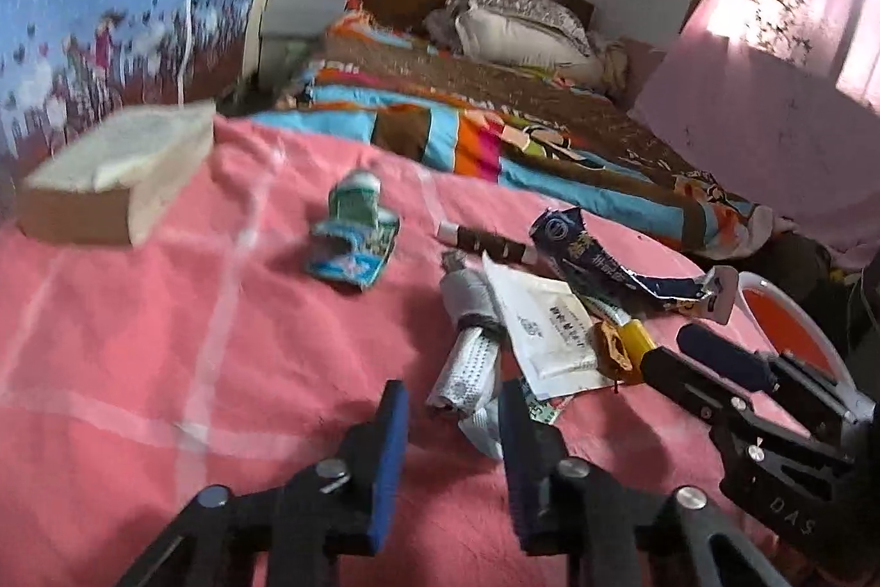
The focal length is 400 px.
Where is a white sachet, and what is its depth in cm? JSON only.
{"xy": [547, 331], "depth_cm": 16.0}
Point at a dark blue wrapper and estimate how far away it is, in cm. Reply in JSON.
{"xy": [611, 273], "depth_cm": 19.8}
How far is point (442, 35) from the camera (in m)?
1.609
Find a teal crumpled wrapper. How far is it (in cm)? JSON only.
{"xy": [355, 241], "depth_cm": 15.4}
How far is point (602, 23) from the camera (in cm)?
189.6
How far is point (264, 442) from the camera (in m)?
0.104
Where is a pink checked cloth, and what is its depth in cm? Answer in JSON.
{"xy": [137, 338], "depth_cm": 11.0}
